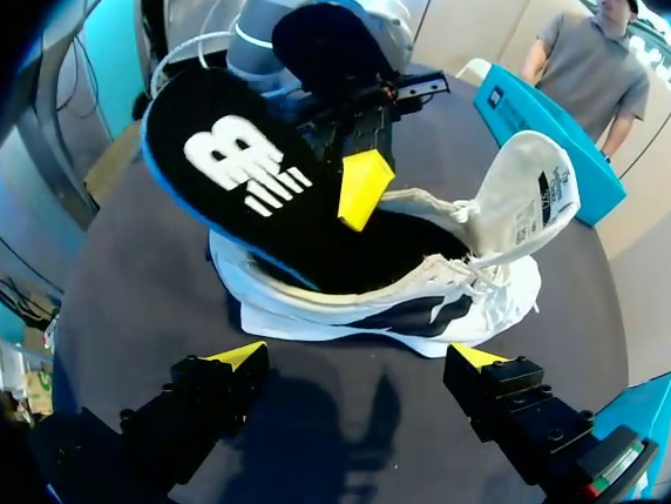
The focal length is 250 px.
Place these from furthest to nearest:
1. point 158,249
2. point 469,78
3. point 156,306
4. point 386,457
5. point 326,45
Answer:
point 469,78 → point 158,249 → point 156,306 → point 386,457 → point 326,45

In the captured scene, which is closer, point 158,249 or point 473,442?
point 473,442

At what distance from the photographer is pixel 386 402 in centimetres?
17.1

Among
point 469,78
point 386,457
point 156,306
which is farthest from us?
point 469,78

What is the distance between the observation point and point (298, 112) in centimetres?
17.0

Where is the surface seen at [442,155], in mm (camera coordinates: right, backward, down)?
(164, -338, -152)

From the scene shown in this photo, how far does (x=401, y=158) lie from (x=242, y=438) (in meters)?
0.365

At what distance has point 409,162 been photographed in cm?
31.3

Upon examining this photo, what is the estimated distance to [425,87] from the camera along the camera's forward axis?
0.125 m

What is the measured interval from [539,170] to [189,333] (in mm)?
275

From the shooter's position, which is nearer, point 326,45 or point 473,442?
point 326,45

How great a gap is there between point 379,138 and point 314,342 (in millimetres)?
156

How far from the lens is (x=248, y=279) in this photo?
0.402ft

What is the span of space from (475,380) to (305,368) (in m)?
0.140

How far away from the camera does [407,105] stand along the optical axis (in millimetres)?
142

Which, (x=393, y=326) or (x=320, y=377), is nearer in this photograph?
(x=393, y=326)

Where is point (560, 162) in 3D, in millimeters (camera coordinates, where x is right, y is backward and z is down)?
(111, -79, -47)

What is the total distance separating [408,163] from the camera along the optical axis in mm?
312

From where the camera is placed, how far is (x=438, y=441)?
153 millimetres

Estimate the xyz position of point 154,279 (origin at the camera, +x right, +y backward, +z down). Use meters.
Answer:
(-0.179, -0.194, 0.025)

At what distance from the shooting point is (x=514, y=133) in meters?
0.350

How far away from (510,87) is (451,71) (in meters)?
1.569
